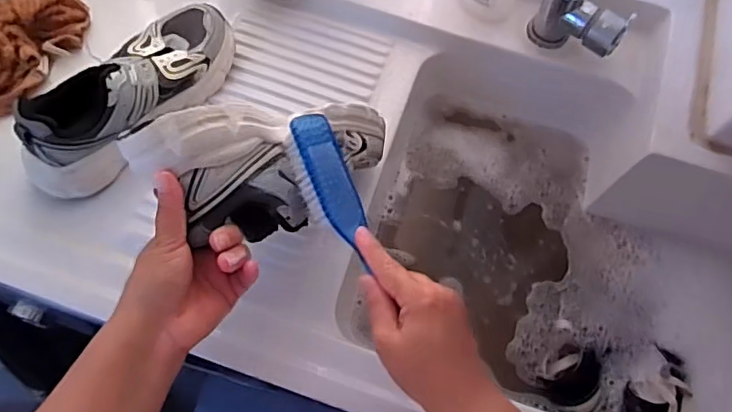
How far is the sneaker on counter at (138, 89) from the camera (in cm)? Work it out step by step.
Edge pixels: (23, 164), (234, 42)
Real size across the line of sight ≈ 24.5 cm
Size in pixels = √((234 − 23)² + (164 − 42)²) = 244 px
Focal length ≈ 540 px
Distance = focal length × real size ÷ size in pixels = 540 × 24.5 ÷ 244 = 54.2 cm
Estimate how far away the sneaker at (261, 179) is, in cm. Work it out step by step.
Edge pixels: (121, 152), (385, 123)
Real size across the line of sight ≈ 22.6 cm
Size in pixels = √((385 − 121)² + (152 − 123)²) = 266 px
Distance = focal length × real size ÷ size in pixels = 540 × 22.6 ÷ 266 = 45.9 cm
